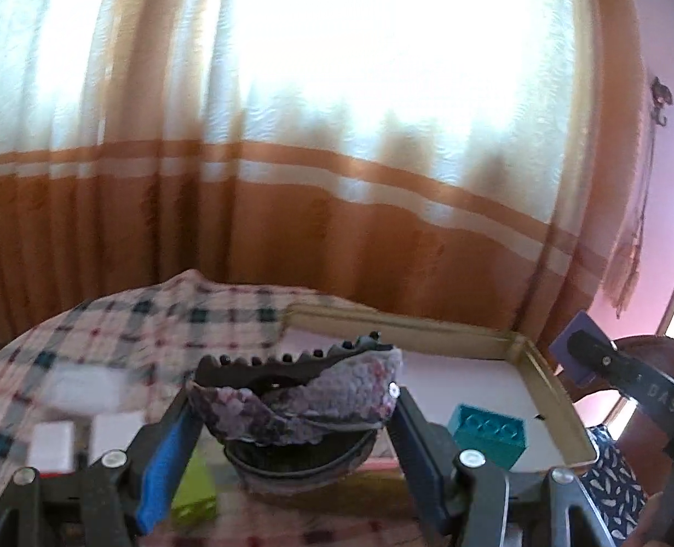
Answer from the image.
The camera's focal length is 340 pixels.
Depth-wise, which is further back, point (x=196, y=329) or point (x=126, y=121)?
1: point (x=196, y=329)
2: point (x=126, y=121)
2
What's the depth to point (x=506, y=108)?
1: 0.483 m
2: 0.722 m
1
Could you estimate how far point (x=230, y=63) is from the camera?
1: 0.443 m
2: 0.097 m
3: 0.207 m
1
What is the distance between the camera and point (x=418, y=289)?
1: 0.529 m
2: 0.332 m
1
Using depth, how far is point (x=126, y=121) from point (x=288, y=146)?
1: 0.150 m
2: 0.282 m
2
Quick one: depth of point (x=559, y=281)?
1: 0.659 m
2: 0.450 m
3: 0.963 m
2
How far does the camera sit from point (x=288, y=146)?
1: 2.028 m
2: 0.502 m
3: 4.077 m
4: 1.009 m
2
